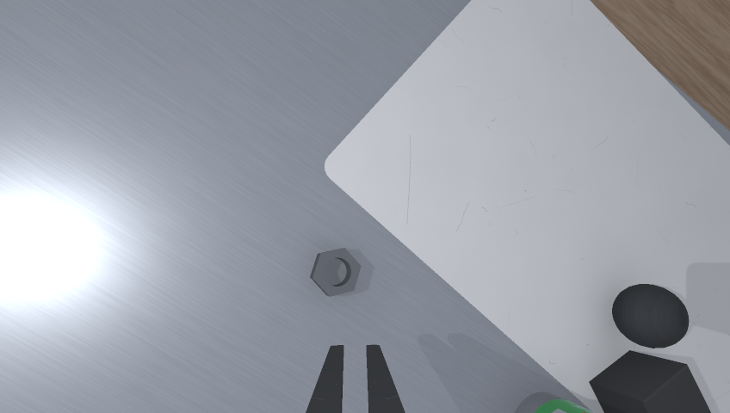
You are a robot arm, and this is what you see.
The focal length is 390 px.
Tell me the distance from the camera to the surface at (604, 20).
About 33 centimeters

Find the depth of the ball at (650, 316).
About 25 centimeters

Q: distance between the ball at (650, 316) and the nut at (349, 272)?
About 20 centimeters

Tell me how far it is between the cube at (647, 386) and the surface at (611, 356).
About 4 centimeters

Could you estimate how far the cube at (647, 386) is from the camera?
About 25 centimeters

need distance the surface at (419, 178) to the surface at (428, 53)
About 9 centimeters

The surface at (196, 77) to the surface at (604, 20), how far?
About 32 centimeters

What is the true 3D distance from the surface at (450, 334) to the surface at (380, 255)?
About 7 centimeters

